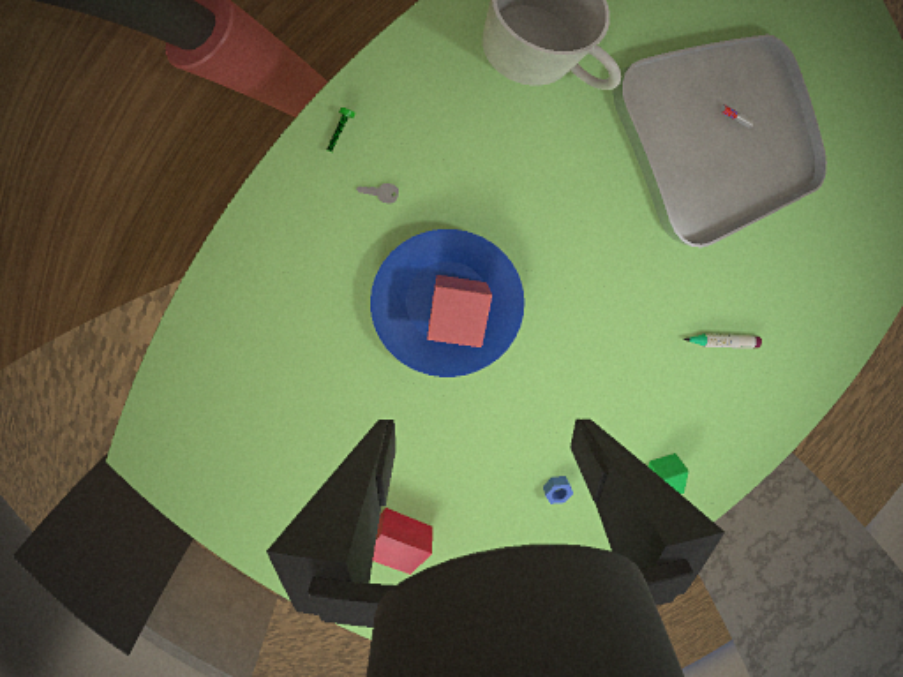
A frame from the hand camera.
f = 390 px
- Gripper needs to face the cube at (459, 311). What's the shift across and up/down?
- 0.6 centimeters to the left, then 0.2 centimeters up.
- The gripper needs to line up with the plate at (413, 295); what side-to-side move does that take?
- 4.8 centimeters to the left.
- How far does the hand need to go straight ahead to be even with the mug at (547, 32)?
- Around 22.1 centimeters.
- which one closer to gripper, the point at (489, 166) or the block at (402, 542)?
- The point at (489, 166).
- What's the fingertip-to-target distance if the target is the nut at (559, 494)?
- Around 35.8 centimeters.
